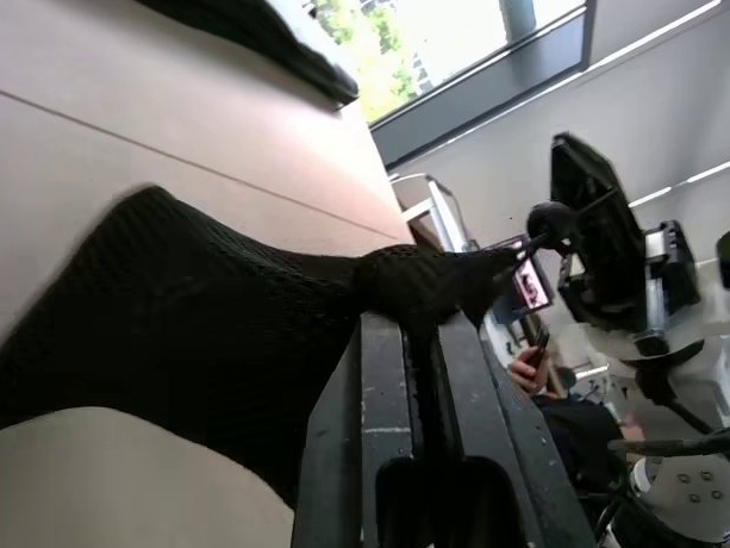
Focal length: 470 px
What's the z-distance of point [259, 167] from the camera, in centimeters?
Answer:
~36.3 cm
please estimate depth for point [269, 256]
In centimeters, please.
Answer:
~12.2 cm
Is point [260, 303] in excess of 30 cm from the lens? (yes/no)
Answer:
no
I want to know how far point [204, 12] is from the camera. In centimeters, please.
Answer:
~35.8 cm
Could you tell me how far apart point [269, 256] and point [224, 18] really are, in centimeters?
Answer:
~34.2 cm
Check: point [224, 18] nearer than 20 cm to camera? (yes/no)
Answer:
no
